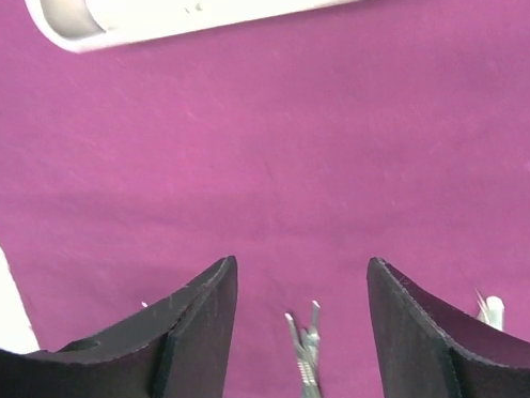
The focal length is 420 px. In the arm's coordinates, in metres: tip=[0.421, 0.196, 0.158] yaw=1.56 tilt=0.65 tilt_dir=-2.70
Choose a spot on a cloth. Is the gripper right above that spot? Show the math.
Cloth: at (440, 125)
Going straight down, the gripper lands at: (371, 182)
Gap right in the picture ≈ 0.041 m
Gap up in the picture ≈ 0.038 m
Picture right, in the arm's axes = (cos(yaw), sin(yaw)) = (cos(1.56), sin(1.56)) = (0.011, 1.000)
Picture up, in the arm's axes = (-sin(yaw), cos(yaw)) = (-1.000, 0.011)
Move = gap right * picture right + gap up * picture up = 0.041 * (0.011, 1.000) + 0.038 * (-1.000, 0.011) = (-0.038, 0.041) m
New position = tip + move = (0.421, 0.196) + (-0.038, 0.041) = (0.383, 0.237) m
Length of the move = sqrt((-0.038)^2 + 0.041^2) = 0.056 m
Lined up (within 0.02 m)? 0.056 >= 0.02, so no
